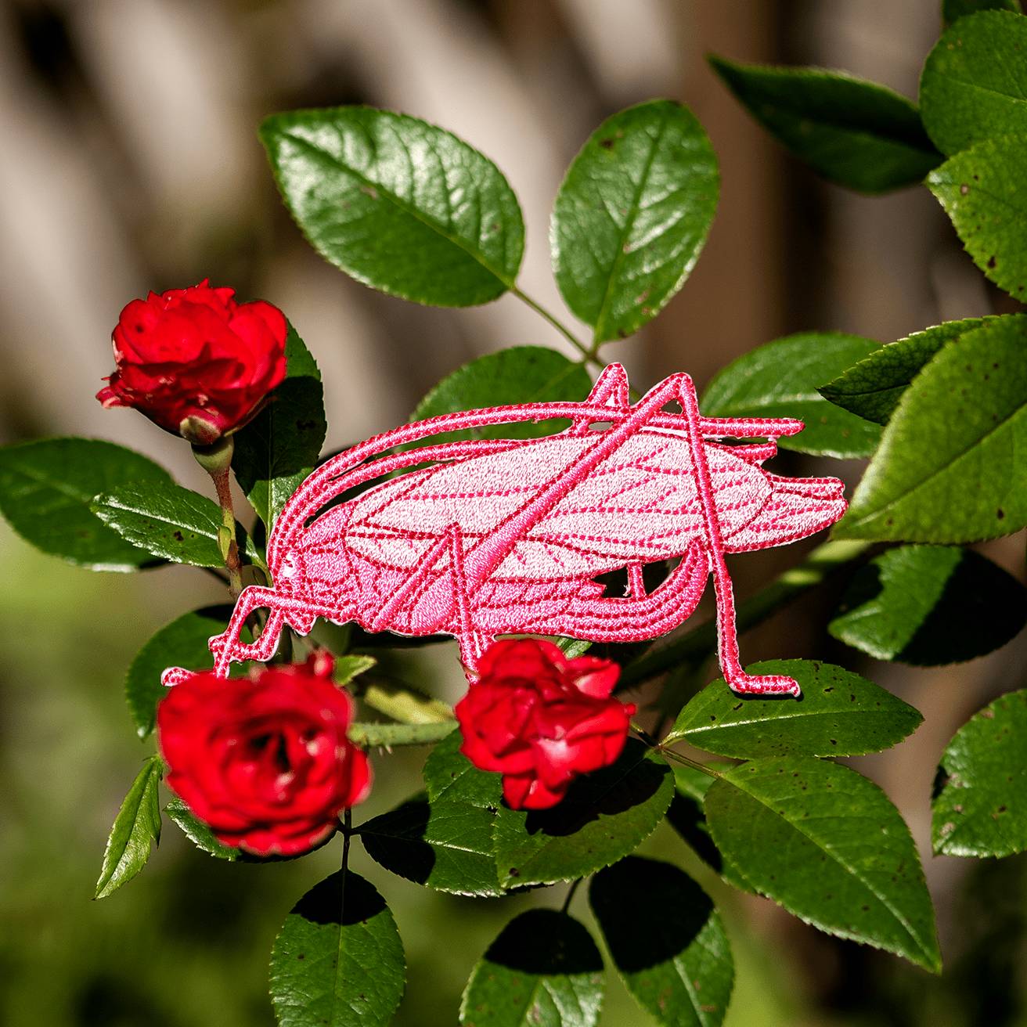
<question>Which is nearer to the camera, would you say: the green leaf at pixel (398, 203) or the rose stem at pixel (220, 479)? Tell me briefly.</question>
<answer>The rose stem sits closer.</answer>
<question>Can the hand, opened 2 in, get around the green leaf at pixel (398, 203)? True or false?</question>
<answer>True.</answer>
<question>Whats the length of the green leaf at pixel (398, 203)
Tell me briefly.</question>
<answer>Best guess, 1.8 in.</answer>
